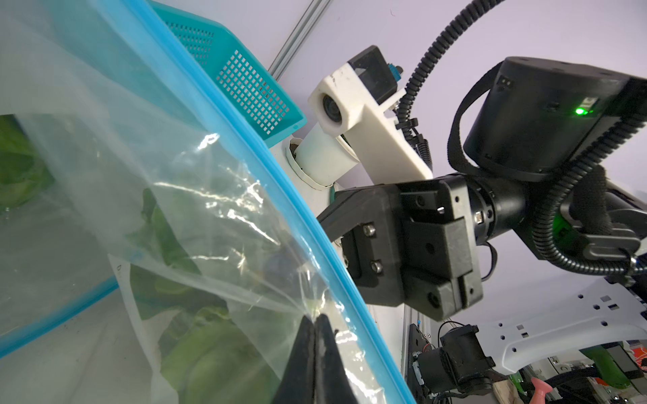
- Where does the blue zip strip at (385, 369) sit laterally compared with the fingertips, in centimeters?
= right 2.7
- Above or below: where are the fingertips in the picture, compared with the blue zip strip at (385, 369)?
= above
